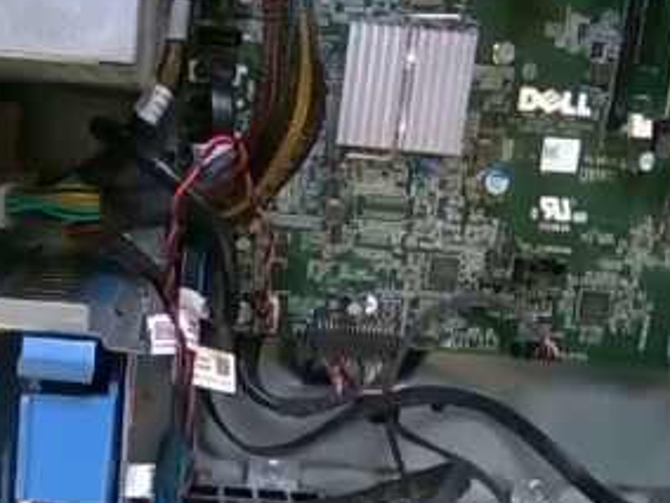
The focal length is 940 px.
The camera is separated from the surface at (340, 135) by 33.1 cm.
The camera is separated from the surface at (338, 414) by 33.7 cm.
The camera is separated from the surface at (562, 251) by 35.8 cm.
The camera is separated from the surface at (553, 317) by 36.1 cm.
